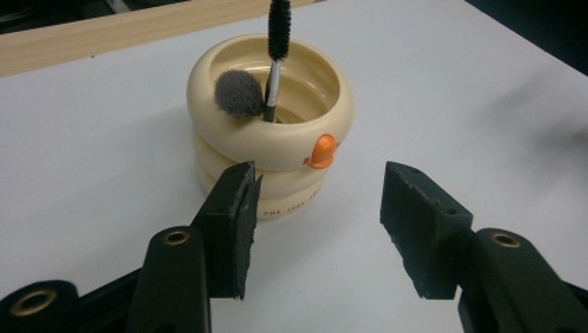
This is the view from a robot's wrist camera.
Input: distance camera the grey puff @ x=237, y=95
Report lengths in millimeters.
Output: Roughly 129 mm.
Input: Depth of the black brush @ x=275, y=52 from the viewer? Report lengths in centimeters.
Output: Roughly 10.9 cm.
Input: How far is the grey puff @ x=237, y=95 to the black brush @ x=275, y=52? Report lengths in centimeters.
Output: Roughly 2.9 cm.
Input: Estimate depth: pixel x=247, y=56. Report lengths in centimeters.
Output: Roughly 20.6 cm.
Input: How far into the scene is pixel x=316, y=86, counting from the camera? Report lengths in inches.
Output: Roughly 8.4 in.
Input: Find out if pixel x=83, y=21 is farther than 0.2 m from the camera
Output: Yes.
